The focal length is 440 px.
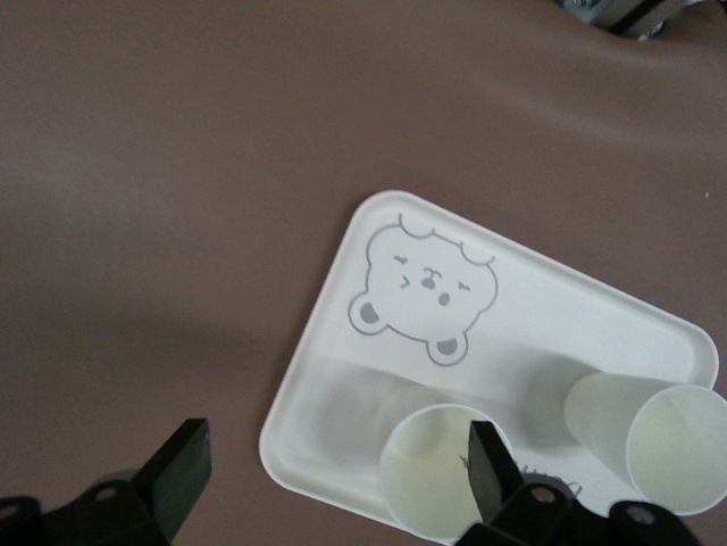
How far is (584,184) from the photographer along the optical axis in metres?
0.340

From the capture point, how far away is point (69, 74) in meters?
0.295

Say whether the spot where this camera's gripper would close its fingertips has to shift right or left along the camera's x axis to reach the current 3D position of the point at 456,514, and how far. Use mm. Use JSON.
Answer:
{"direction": "right", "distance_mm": 67}

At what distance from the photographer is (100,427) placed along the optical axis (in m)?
0.297

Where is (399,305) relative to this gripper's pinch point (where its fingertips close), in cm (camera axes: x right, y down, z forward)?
(3.4, -4.2, 15.5)

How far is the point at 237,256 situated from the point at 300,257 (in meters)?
0.043

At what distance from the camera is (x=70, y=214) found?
0.295 m

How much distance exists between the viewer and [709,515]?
354 mm

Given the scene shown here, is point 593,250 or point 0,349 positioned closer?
point 0,349

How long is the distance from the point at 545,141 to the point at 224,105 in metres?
0.239

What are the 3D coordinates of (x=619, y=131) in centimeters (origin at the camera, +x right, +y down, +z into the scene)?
(19.8, -11.5, 34.3)

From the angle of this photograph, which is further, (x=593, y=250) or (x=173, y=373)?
(x=593, y=250)

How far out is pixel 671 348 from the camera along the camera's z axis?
1.134ft

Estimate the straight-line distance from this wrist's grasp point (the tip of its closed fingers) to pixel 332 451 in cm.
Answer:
16.2

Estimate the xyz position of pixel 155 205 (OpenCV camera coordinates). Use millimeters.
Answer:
(-146, -50, 302)

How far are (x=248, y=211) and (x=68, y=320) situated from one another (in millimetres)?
141

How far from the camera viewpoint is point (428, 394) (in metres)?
0.319

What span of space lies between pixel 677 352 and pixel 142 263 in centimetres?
40.9

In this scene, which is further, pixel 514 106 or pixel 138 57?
pixel 514 106

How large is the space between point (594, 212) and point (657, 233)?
0.056 m

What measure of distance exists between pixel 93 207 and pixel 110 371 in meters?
0.112

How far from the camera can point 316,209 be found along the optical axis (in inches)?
12.39

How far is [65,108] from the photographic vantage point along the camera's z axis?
295mm

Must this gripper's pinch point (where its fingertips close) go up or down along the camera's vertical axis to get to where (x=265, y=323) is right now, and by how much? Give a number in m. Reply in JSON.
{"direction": "up", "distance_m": 0.030}

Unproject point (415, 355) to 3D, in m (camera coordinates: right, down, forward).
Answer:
(0.035, 0.056, 0.321)
